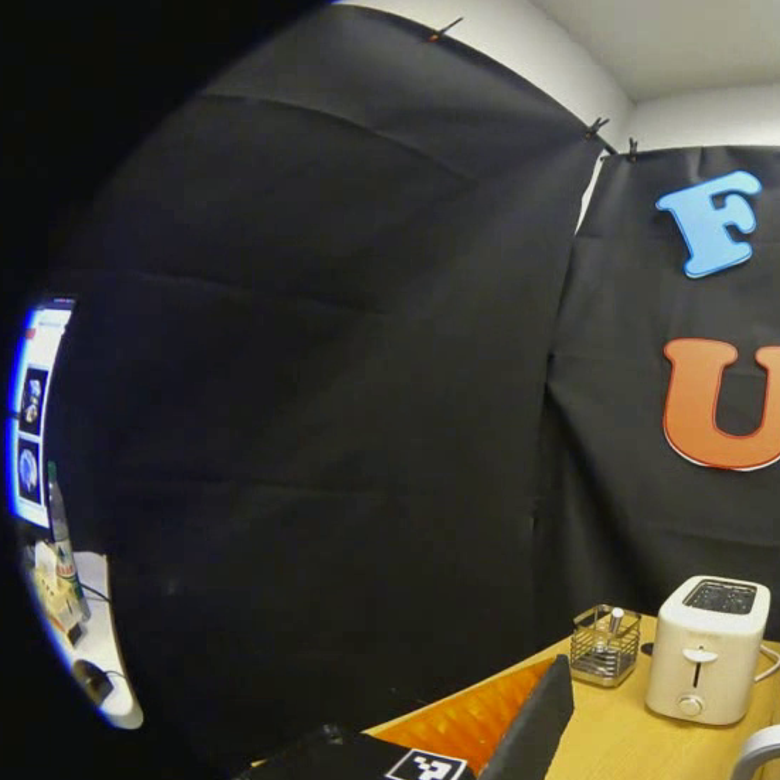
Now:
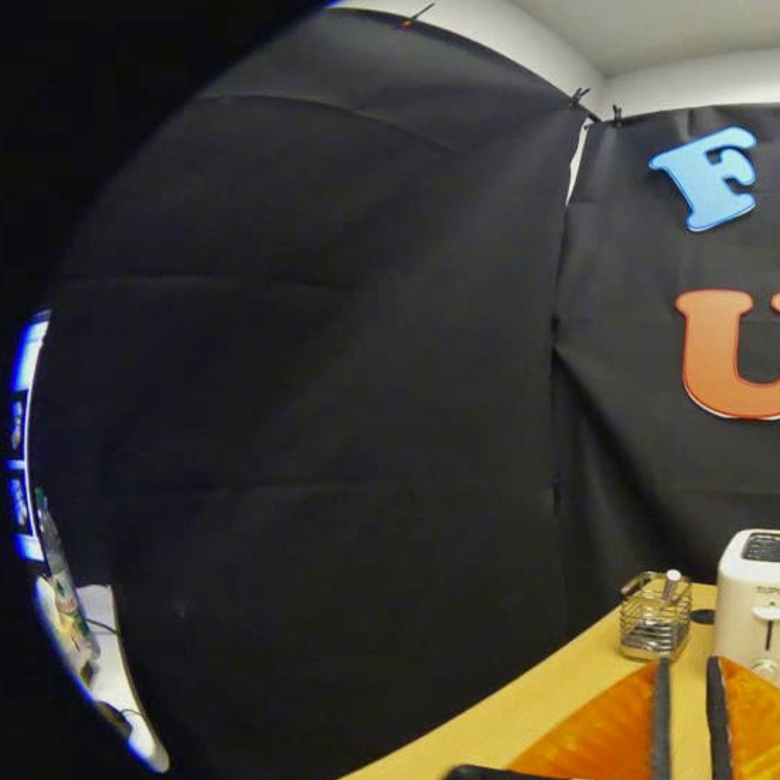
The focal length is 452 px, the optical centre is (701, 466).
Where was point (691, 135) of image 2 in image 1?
[700, 176]
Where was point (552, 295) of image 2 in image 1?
[550, 330]
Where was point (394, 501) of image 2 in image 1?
[381, 514]
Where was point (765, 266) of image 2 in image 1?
[753, 318]
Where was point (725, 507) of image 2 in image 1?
[690, 550]
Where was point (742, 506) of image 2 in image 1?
[706, 549]
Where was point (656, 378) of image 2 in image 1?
[638, 421]
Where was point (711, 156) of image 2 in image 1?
[715, 200]
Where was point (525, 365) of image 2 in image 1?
[517, 397]
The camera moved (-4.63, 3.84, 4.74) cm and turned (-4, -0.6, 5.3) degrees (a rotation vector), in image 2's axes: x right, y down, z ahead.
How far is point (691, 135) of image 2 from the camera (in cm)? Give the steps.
Same point in image 1: (700, 176)
Lens distortion: too large to triangulate
Depth ≈ 89.8 cm
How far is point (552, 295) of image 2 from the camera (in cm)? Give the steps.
Same point in image 1: (550, 330)
Lens distortion: too large to triangulate
Depth ≈ 90.5 cm
